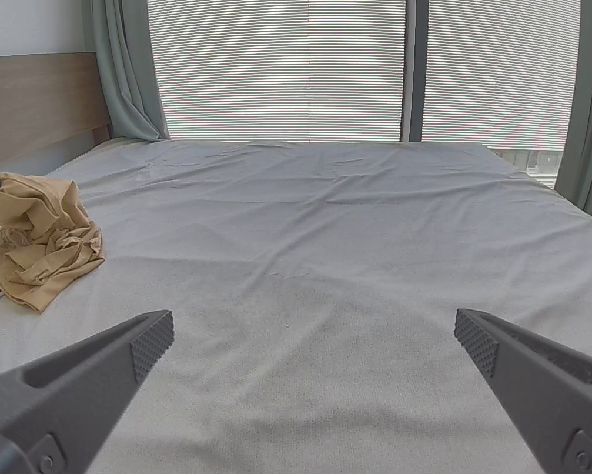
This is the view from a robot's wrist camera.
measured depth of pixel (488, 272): 52.7 centimetres
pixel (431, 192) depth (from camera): 84.9 centimetres
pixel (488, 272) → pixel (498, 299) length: 7.9 centimetres
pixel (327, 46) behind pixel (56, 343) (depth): 85.8 centimetres
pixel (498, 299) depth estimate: 46.2 centimetres
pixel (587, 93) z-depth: 100.1 centimetres
